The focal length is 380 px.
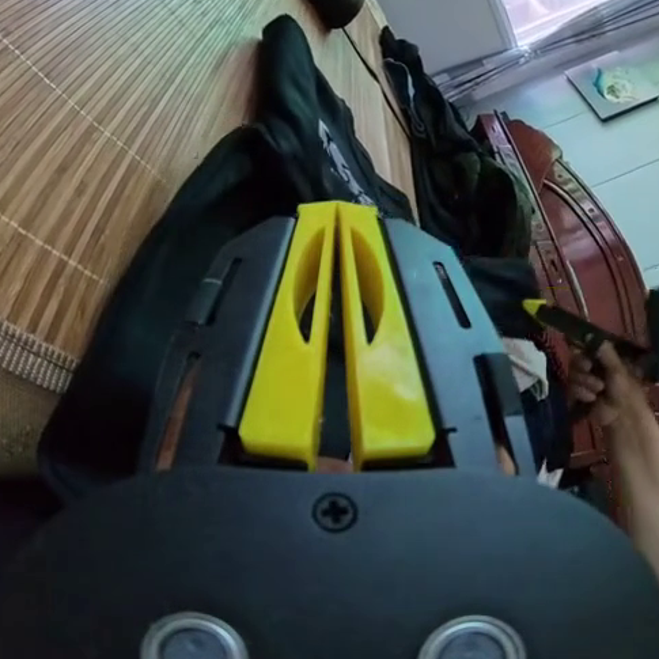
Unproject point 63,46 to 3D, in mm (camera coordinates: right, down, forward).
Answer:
(-148, -139, 137)

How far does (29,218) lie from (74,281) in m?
0.03

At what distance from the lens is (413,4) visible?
72.81 inches

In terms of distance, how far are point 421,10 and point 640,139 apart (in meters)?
1.67

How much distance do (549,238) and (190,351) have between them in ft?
6.68

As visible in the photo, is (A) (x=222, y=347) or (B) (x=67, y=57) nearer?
(A) (x=222, y=347)

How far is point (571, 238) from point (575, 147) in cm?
74.1

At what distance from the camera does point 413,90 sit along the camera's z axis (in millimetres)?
909

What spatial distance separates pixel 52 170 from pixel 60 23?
9.6 cm

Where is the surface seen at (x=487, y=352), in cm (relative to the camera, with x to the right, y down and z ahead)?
(3.4, 0.6, 8.1)

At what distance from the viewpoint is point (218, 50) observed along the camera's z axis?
0.26 m

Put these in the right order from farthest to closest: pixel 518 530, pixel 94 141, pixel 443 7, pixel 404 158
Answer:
pixel 443 7 → pixel 404 158 → pixel 94 141 → pixel 518 530

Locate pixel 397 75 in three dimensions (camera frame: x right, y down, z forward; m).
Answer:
(0.193, -0.687, 0.885)

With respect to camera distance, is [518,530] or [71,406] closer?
[518,530]

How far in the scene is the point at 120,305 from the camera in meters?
0.16

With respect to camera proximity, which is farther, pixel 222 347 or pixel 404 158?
pixel 404 158

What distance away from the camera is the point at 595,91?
6.194 feet

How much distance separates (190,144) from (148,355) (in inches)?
5.63

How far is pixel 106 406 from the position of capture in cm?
14.4

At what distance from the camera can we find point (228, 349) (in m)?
0.08

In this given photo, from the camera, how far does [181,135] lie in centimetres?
21.3

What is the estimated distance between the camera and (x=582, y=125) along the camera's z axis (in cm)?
193.4

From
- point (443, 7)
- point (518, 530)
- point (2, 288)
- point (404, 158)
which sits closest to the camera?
point (518, 530)
